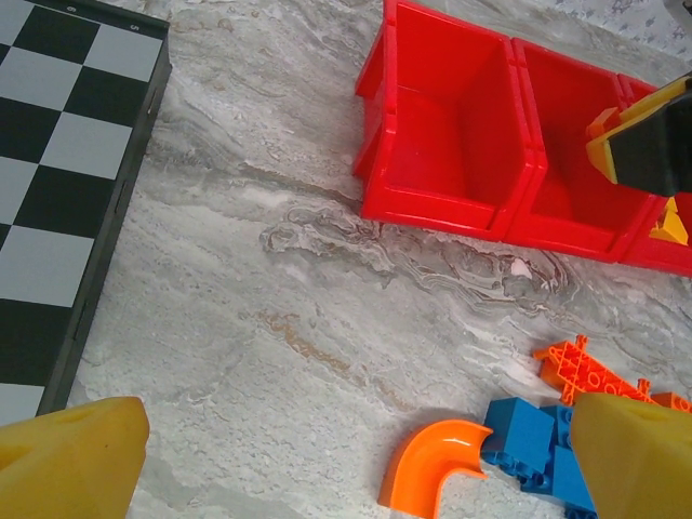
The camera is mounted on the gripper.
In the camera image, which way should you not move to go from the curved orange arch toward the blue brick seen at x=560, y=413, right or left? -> left
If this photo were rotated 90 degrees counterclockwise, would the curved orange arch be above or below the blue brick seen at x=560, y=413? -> below
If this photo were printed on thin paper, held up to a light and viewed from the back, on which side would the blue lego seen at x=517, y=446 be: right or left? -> left
